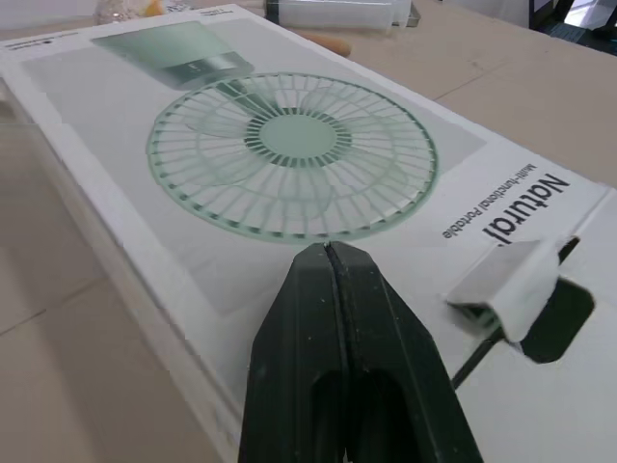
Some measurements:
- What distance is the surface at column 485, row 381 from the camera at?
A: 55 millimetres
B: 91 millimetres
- B
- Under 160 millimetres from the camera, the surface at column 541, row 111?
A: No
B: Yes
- A
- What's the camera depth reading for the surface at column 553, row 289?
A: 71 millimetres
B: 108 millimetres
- B
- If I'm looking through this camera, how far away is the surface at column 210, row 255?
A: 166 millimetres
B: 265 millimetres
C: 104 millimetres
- C
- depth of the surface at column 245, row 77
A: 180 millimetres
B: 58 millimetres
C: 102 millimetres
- A
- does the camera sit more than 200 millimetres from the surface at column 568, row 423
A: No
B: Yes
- A
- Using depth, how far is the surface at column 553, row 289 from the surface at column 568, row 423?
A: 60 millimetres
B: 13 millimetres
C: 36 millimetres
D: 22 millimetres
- C
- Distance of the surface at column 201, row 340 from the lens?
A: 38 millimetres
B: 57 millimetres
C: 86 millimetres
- C
